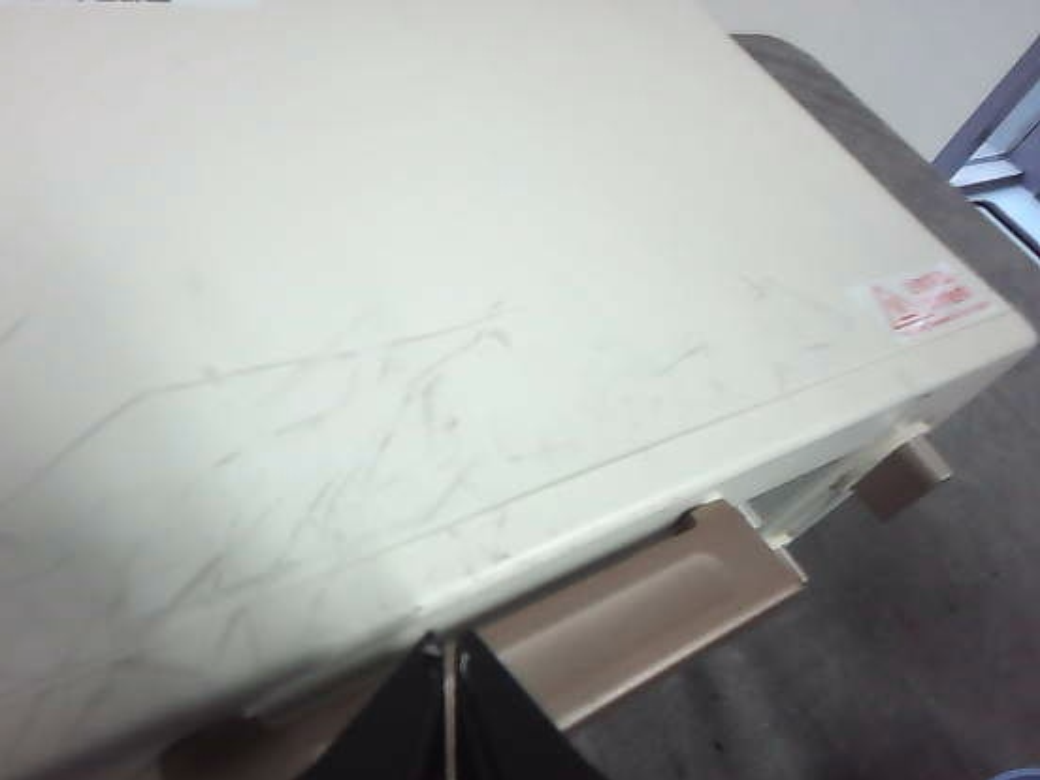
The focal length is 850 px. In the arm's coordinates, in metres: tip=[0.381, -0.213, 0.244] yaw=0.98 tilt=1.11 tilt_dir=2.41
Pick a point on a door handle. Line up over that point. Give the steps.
Door handle: at (645, 611)
Going straight down, the gripper lands at: (432, 661)
Gap right in the picture ≈ 0.047 m
Gap up in the picture ≈ 0.023 m
Picture right, in the arm's axes = (cos(yaw), sin(yaw)) = (cos(0.98), sin(0.98)) = (0.557, 0.830)
Picture up, in the arm's axes = (-sin(yaw), cos(yaw)) = (-0.830, 0.557)
Move = gap right × picture right + gap up × picture up = 0.047 × (0.557, 0.830) + 0.023 × (-0.830, 0.557) = (0.007, 0.052) m
Target = tip + move = (0.381, -0.213) + (0.007, 0.052) = (0.388, -0.161) m
Distance to move = √(0.007² + 0.052²) = 0.052 m
Lined up before the move (within 0.02 m)? 0.052 ≥ 0.02, so no
